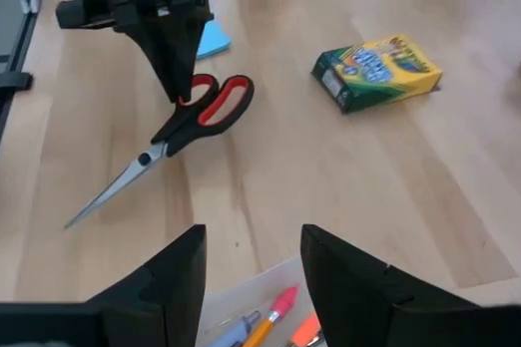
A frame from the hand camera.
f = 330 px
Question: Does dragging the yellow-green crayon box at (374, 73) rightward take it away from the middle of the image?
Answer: yes

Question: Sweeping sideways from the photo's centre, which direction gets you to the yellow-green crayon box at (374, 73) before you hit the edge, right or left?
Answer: right

